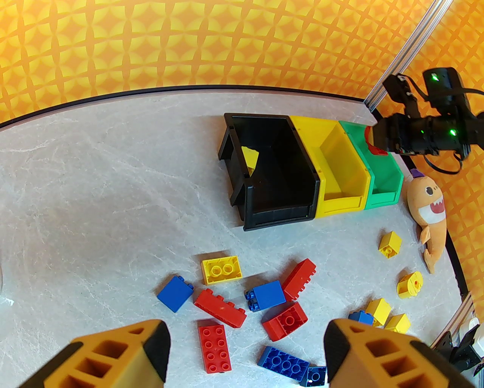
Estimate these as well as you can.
(1) In this image, is the blue lego at 177,291 less than 6 inches from the tips of the fingers? (yes/no)
Solution: No
(2) pointing line of jaws within 2 inches of the black bin at 280,194
(yes/no)
Solution: No
(3) how far sideways is the yellow lego at 224,268 from the tool tip
Solution: Left by 0.3 inches
(4) How much does the wrist need to advance for the fingertips to be even with the black bin at 280,194?
Solution: 12.9 inches
(5) tcp to the yellow lego at 224,268 along the approach axis, how far
Solution: 7.9 inches
